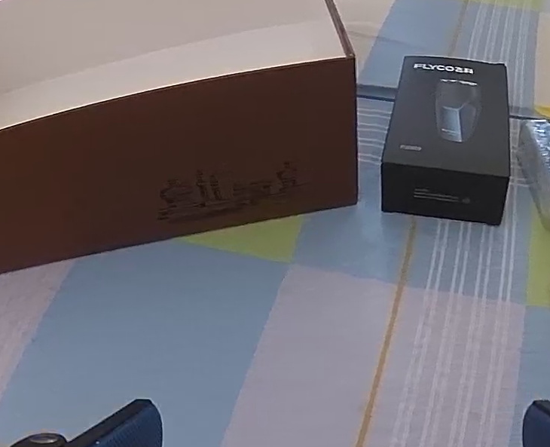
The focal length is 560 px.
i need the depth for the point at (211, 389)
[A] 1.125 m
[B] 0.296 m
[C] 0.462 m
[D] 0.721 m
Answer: B
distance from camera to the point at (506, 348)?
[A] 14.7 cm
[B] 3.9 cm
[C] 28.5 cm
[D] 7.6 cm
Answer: C
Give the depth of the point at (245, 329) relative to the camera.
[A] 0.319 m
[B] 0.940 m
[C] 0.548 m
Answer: A
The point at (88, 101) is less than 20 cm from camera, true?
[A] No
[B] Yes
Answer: A
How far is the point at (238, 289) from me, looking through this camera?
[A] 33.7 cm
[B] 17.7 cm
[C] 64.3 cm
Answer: A
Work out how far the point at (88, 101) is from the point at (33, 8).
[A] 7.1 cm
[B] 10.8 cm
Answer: B
